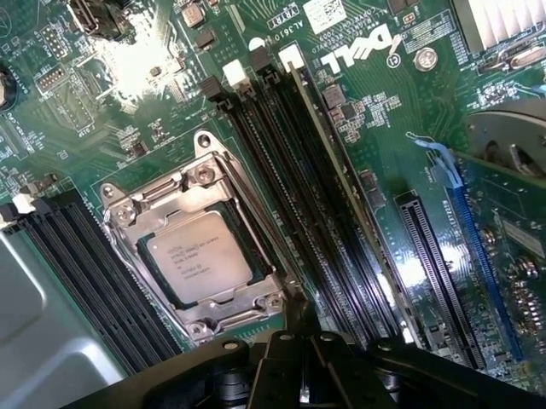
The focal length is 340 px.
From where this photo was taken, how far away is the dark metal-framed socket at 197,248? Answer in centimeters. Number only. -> 15.7
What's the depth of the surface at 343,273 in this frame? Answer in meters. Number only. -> 0.156
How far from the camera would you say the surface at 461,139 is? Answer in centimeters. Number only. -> 13.3
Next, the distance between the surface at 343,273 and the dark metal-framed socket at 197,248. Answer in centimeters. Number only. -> 6.9
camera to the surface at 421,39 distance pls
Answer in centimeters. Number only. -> 12.4
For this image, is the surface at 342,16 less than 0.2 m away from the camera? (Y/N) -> Y
